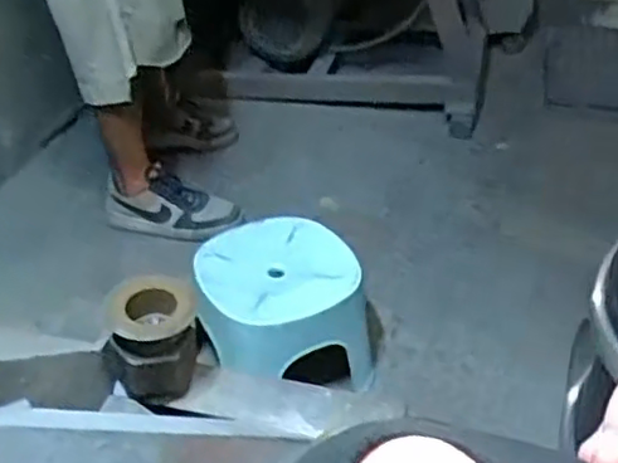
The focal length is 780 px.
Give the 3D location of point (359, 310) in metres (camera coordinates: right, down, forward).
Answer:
(0.067, 0.104, 1.040)

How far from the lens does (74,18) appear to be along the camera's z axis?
3.822 feet

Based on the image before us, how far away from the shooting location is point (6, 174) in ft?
4.671

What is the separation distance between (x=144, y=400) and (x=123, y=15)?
0.616 metres

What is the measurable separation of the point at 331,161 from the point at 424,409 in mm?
617

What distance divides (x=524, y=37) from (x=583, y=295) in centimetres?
84.7

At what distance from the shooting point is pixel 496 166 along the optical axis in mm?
1529

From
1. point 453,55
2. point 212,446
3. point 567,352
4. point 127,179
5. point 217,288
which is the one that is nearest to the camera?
point 212,446

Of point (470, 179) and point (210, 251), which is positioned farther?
point (470, 179)

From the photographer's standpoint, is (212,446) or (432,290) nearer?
(212,446)

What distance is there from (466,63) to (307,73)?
0.340 m

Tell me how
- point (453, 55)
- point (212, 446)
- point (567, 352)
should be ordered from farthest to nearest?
point (453, 55) → point (567, 352) → point (212, 446)

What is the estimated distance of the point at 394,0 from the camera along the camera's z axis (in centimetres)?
180.0

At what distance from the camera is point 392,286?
51.39 inches

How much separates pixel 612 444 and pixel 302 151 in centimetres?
141.4

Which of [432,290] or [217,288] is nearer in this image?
[217,288]

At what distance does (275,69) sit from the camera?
5.786 ft

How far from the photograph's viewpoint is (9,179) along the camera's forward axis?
4.690 ft

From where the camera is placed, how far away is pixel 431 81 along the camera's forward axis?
1671 mm

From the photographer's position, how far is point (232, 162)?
1.614 m

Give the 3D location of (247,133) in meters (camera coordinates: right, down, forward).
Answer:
(-0.130, -0.206, 1.650)

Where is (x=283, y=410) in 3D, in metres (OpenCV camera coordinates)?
(-0.025, 0.174, 0.760)

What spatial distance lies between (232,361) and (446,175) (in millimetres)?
646
